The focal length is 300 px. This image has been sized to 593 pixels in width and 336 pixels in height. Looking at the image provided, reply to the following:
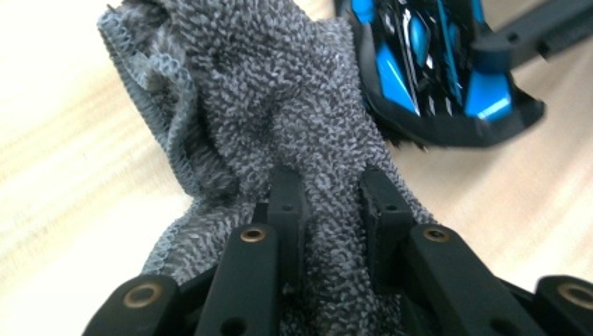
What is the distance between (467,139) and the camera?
107mm

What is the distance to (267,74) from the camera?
0.267 ft

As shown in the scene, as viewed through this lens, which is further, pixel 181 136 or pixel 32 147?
pixel 32 147

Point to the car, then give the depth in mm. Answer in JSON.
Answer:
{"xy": [432, 69], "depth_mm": 114}

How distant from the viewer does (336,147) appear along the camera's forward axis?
0.083m

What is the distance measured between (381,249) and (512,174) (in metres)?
0.107

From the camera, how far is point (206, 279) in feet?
0.217

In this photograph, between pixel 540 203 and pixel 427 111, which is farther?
pixel 540 203

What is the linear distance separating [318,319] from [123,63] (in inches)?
3.22

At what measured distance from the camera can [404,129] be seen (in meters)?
0.099

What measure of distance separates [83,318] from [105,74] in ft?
0.320

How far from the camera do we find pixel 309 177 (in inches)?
3.25

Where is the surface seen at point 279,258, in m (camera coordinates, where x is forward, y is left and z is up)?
(0.062, 0.004, -0.019)

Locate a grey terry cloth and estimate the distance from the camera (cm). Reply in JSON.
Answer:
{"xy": [280, 105], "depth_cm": 8.5}

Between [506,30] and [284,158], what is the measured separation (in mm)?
88

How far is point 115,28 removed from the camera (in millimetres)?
76

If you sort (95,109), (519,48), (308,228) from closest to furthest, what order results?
(308,228)
(519,48)
(95,109)

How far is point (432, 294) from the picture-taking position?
55 millimetres

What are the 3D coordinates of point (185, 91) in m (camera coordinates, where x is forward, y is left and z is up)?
(0.078, 0.029, 0.020)
